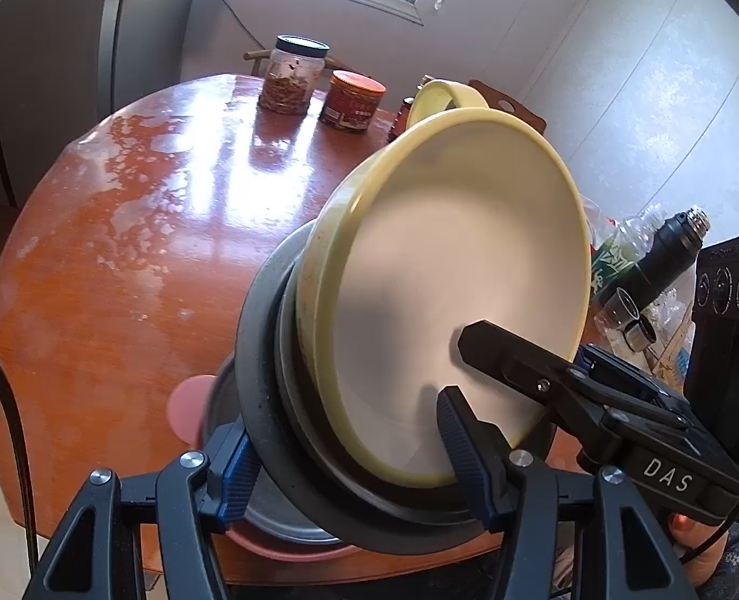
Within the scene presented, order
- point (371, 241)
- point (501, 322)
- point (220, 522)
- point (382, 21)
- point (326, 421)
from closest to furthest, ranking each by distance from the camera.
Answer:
point (220, 522), point (326, 421), point (371, 241), point (501, 322), point (382, 21)

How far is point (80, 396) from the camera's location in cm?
16.2

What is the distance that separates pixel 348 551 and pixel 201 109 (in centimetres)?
61.2

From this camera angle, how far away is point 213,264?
27.6cm

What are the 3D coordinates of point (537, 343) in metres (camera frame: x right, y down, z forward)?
(0.072, 0.018, 0.128)

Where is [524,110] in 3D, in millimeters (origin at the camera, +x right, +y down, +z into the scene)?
(676, -819, 1153)

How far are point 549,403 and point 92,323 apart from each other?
0.299 metres

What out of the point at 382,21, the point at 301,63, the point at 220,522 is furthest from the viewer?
the point at 382,21

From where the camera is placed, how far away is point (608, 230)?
1.654 ft

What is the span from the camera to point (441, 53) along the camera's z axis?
1.115 m

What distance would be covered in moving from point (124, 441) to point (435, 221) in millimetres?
229

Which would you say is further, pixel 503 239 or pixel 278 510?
pixel 278 510

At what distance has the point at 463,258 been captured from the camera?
0.126 metres

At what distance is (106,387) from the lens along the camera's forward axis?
176 millimetres

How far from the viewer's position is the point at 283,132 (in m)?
0.470

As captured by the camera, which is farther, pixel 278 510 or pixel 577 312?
pixel 278 510

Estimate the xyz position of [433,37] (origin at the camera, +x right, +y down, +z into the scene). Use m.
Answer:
(0.277, -1.102, 1.054)

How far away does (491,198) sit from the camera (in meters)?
0.114

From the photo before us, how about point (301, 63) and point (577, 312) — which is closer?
point (577, 312)

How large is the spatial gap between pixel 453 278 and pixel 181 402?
0.539 feet

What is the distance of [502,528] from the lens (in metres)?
0.062

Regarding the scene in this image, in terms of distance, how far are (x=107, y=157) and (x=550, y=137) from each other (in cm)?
151.5
